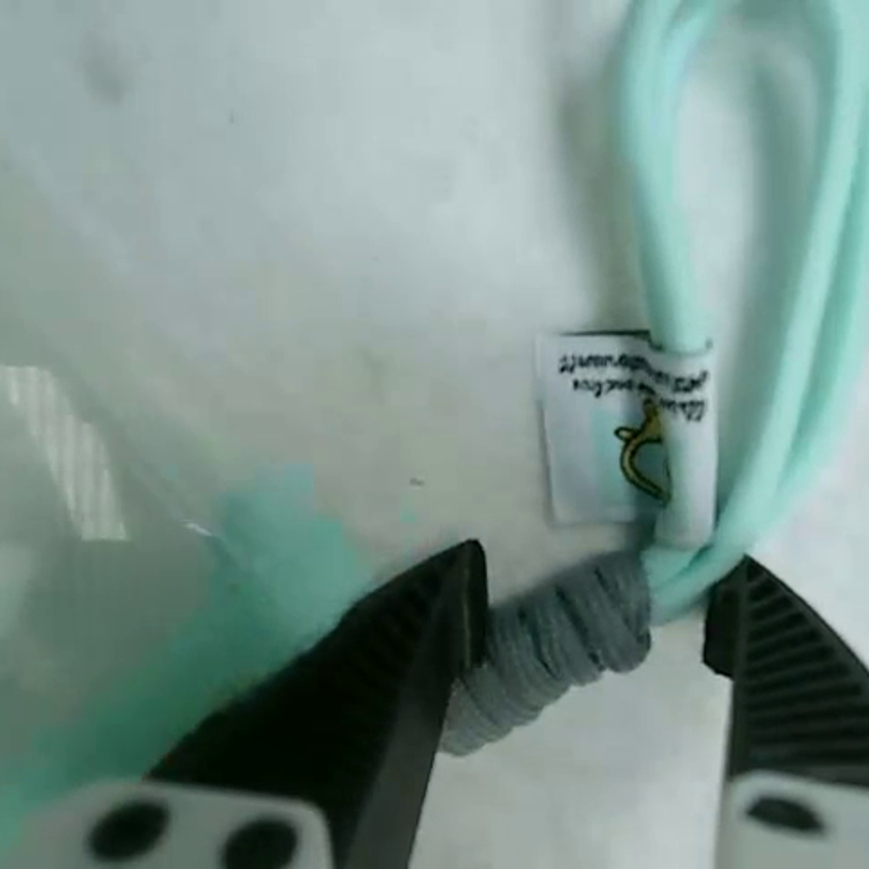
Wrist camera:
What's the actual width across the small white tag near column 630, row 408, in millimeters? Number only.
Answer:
28
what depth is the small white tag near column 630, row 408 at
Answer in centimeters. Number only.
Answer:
13.6
